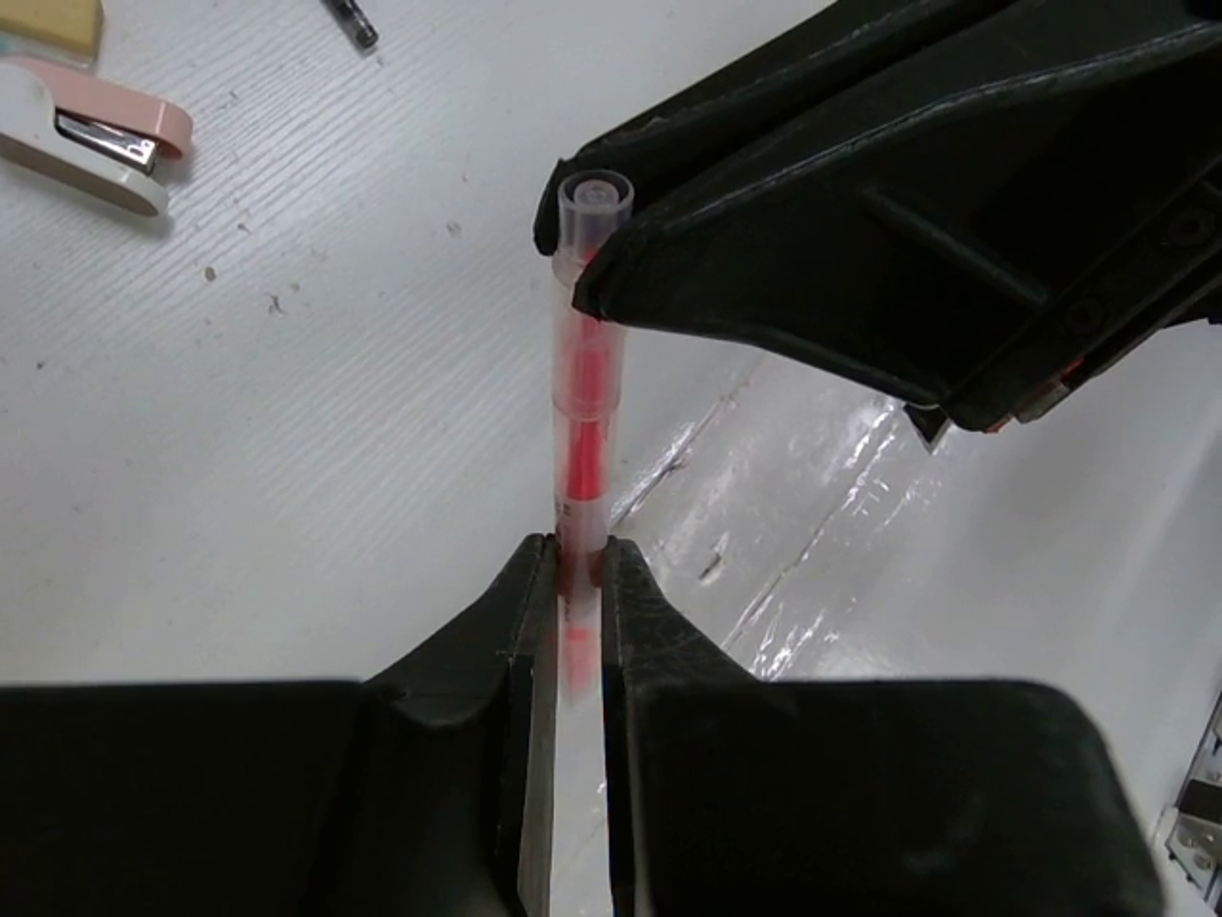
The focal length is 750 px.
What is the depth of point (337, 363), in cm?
32.8
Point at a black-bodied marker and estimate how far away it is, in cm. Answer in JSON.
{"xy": [363, 29], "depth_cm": 33.5}
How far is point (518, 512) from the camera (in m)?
0.361
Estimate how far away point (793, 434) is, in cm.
43.5
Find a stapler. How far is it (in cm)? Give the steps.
Location: (96, 134)
Opposite edges: (66, 181), (104, 81)
Size in pixels = sqrt((104 - 66)^2 + (181 - 81)^2) = 107 px
Real size: about 4.0 cm
Depth = focal length * real size / size in pixels = 750 * 4.0 / 107 = 28.0 cm
